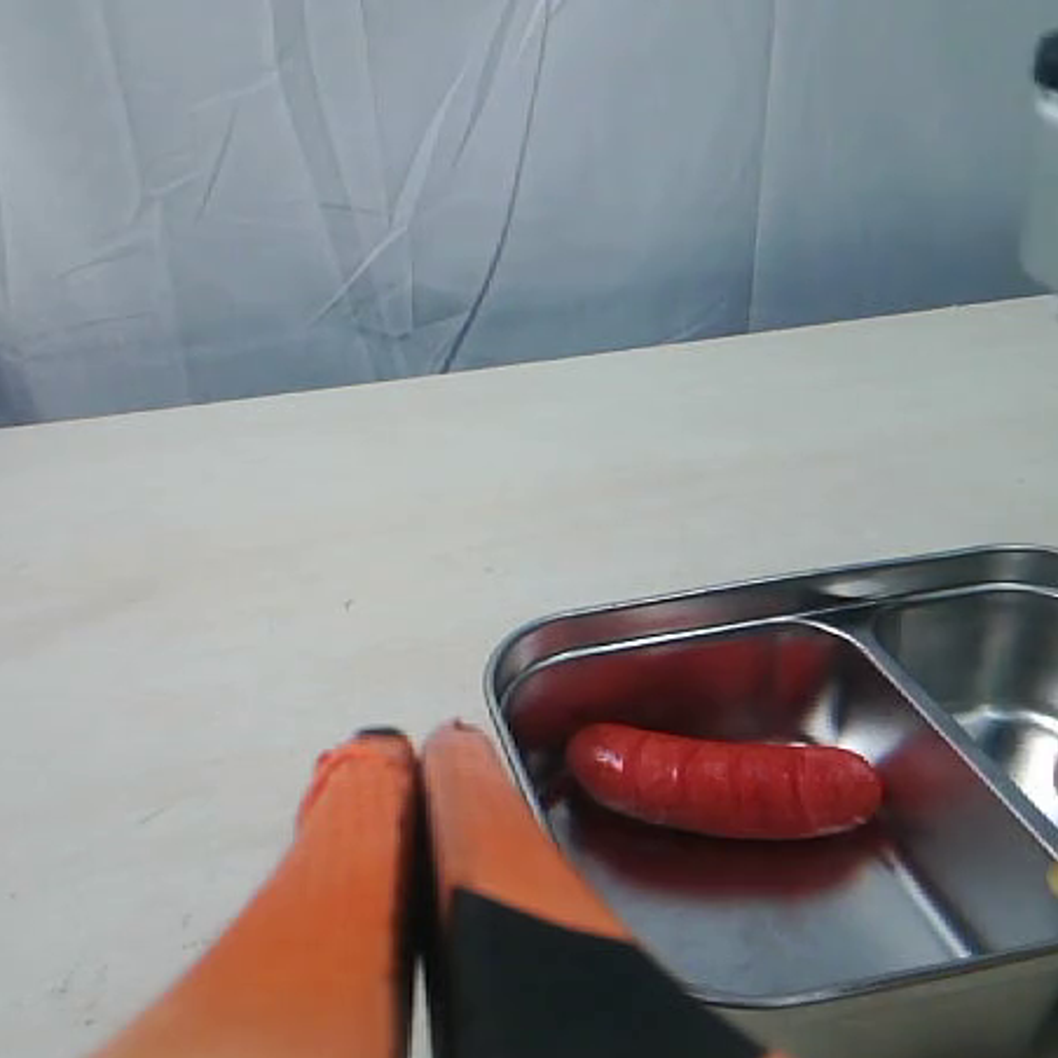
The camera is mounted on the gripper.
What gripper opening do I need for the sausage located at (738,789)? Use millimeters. My estimate is 27 mm.
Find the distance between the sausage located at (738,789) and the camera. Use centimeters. Depth: 34.9 cm.
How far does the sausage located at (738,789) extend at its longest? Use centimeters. Approximately 9.3 cm.
